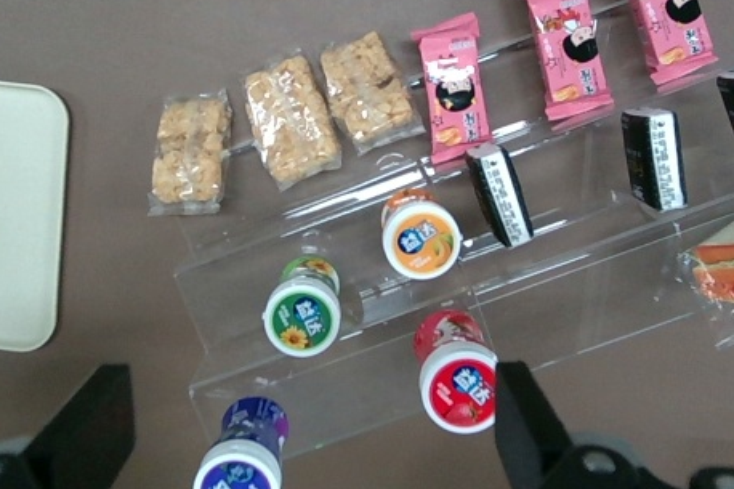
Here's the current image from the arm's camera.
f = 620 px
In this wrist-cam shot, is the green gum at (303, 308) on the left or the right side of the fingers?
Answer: left
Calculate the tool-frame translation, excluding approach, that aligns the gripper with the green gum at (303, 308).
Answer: left 3.1 cm, down 9.2 cm
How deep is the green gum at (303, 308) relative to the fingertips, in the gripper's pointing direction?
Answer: around 27.9 cm
